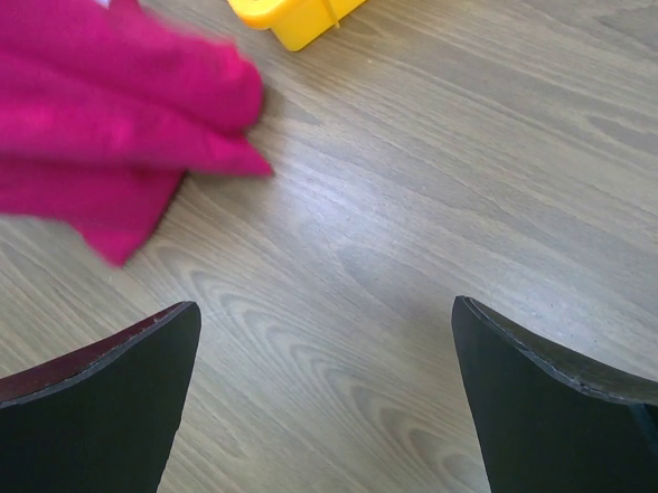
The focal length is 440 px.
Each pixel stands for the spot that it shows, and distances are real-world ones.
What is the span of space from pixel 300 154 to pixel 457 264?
12.7 centimetres

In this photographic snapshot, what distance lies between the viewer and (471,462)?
24.0cm

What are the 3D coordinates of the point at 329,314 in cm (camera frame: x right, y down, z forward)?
(0.0, 4.3, 27.8)

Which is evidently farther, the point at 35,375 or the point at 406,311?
the point at 406,311

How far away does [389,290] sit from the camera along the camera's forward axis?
0.269 m

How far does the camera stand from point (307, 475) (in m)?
0.266

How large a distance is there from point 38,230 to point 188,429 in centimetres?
20.7

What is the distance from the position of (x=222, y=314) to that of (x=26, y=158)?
0.143 meters

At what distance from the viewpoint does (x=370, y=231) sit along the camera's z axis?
0.915ft

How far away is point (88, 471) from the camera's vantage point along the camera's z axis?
8.5 centimetres

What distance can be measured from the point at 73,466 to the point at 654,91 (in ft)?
1.016

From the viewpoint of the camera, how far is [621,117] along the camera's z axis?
0.246 m

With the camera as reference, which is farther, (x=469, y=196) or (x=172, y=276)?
(x=172, y=276)

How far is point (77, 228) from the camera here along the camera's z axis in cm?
30.4

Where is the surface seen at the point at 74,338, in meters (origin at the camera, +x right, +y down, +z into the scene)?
(-0.191, 0.069, 0.333)

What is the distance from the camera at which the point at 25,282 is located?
0.356 m

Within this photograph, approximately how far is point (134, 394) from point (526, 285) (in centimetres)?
21.3

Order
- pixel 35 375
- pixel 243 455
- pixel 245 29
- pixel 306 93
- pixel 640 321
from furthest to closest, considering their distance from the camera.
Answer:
pixel 245 29, pixel 306 93, pixel 243 455, pixel 640 321, pixel 35 375

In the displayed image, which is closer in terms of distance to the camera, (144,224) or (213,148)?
(213,148)

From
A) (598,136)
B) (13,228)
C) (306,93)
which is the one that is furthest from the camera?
(13,228)

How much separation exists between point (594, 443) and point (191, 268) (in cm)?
28.3

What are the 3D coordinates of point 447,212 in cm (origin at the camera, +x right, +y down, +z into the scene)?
(7.2, -2.0, 26.7)

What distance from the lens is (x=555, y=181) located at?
25.1cm
